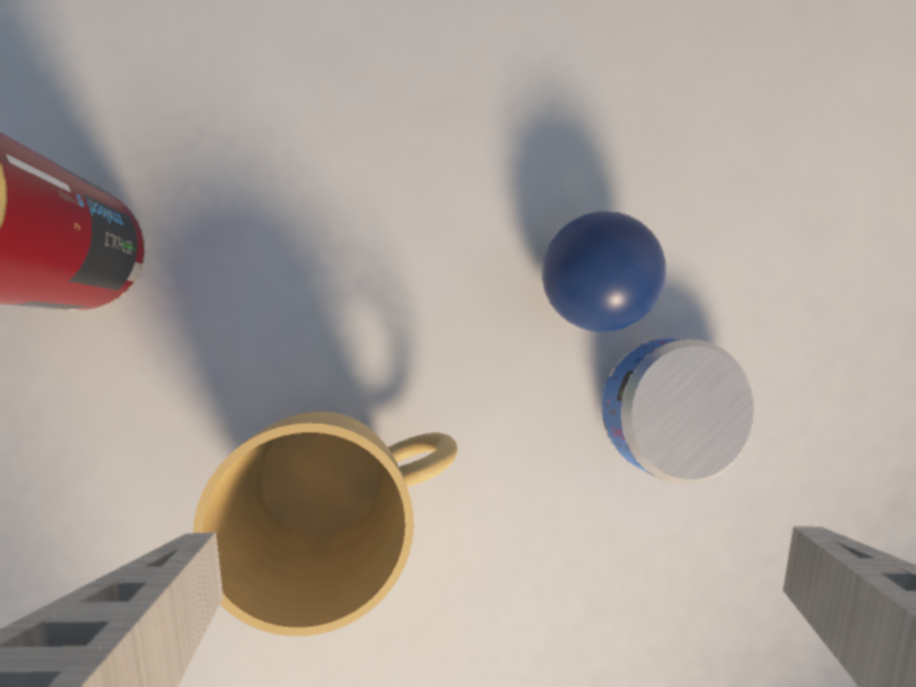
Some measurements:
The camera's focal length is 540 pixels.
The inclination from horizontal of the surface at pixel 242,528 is 84 deg.
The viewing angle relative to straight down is 10 deg.
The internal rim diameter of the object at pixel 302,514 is 80 mm.
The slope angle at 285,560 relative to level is 83 deg.
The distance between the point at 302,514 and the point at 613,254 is 217 mm.
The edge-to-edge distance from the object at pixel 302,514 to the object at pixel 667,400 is 101 mm.
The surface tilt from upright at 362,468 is 90 deg.
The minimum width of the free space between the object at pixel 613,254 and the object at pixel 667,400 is 22 mm.
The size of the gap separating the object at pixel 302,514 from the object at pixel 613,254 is 90 mm.
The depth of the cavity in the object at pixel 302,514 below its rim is 82 mm.
